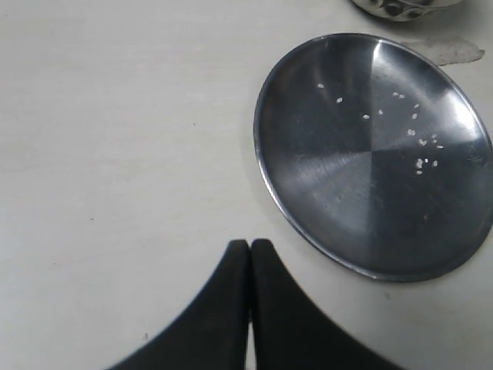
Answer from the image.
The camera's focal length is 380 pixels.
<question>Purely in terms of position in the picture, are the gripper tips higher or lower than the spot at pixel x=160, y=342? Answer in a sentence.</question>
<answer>The gripper tips are higher in the picture.</answer>
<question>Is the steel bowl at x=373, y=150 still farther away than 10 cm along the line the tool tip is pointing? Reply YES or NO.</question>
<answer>YES</answer>
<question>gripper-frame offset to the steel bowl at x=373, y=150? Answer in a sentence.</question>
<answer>It's 10.2 cm to the right, 2.3 cm down and 19.2 cm forward in the gripper's frame.</answer>
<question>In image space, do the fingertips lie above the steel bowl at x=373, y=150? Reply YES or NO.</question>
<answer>NO.</answer>
